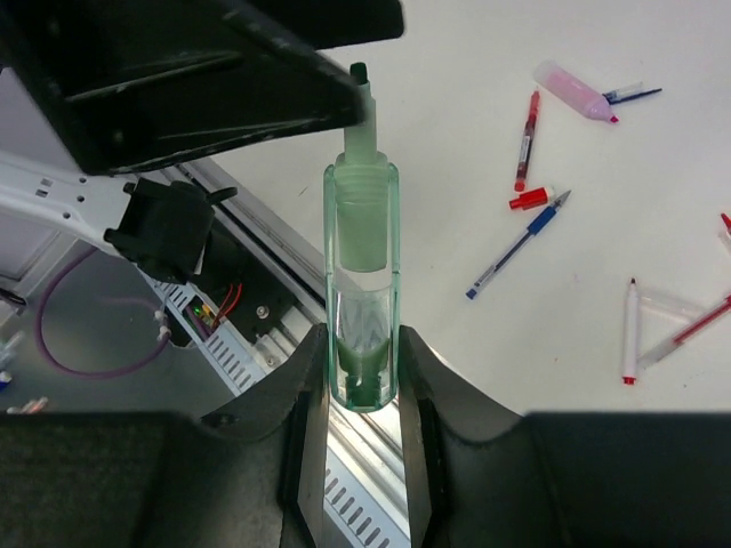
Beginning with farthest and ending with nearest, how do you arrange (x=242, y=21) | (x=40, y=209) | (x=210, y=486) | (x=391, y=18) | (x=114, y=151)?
(x=40, y=209) > (x=391, y=18) > (x=114, y=151) > (x=242, y=21) > (x=210, y=486)

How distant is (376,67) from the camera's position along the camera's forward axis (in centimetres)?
55.5

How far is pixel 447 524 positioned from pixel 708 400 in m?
0.360

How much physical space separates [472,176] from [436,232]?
0.070 metres

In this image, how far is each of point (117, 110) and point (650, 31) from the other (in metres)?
0.517

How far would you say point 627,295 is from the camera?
0.370 meters

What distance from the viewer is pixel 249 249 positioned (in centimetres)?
52.3

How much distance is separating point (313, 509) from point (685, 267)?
0.387 meters

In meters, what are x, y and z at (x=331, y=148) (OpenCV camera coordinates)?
(-0.046, -0.156, 0.536)

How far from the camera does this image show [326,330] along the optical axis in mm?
140

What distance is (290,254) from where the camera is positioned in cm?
51.0

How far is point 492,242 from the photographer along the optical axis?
428mm

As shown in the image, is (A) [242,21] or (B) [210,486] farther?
(A) [242,21]

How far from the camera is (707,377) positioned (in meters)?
0.334

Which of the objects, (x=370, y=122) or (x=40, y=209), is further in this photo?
(x=40, y=209)

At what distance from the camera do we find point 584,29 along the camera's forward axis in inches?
18.59

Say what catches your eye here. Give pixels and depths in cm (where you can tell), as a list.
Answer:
- clear green sleeve (363,308)
- blue pen (521,247): 41.6 cm
- green marker (361,234): 13.4 cm
- pink marker (575,89): 44.2 cm

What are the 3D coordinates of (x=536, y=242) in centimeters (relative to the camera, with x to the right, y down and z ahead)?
(15.4, -3.4, 41.3)
